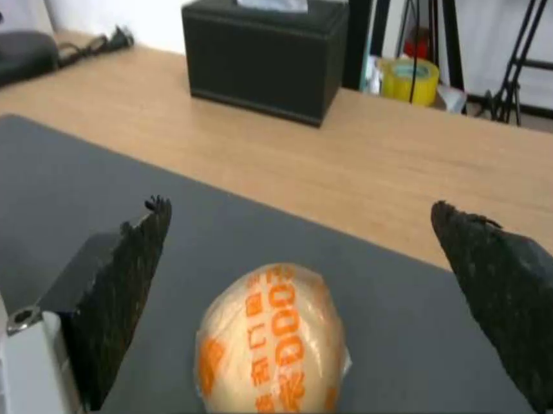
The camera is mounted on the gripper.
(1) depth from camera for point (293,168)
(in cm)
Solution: 34.2 cm.
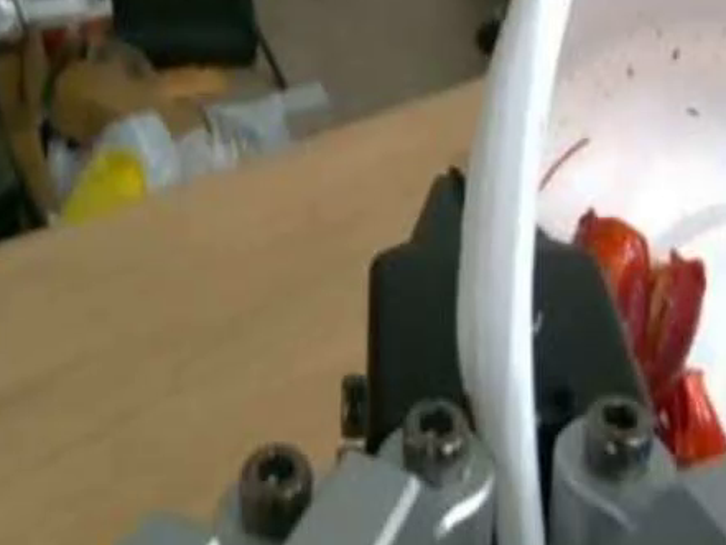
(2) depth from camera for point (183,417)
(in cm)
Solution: 51.8 cm.
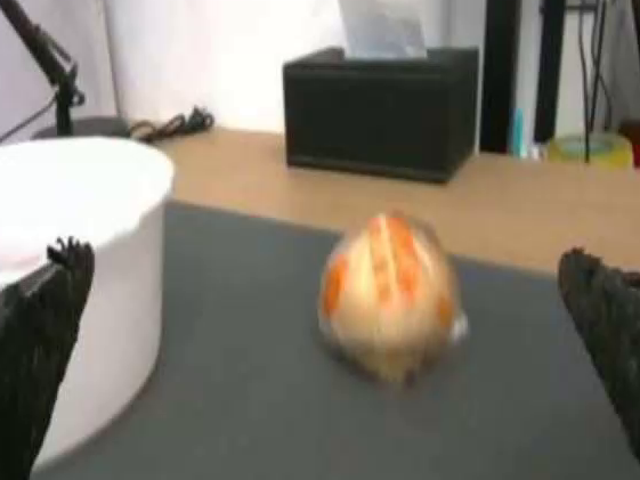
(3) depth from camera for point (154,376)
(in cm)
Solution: 35.1 cm.
